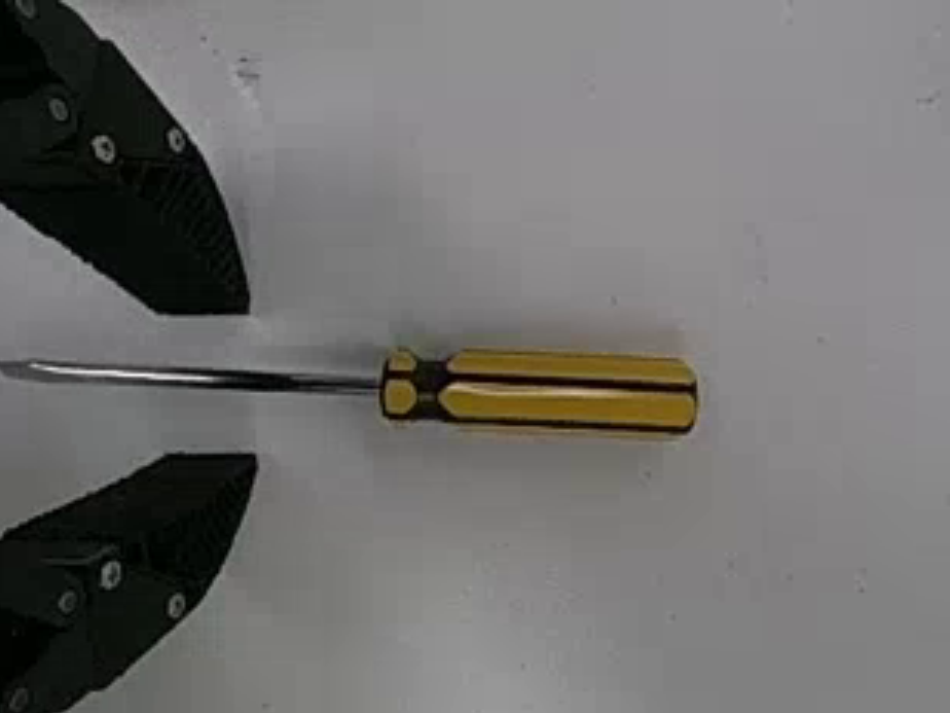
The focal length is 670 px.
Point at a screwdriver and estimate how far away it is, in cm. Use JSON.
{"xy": [495, 390], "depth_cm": 15.5}
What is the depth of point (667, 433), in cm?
15.8
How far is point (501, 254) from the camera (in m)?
0.177
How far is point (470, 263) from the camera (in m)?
0.177
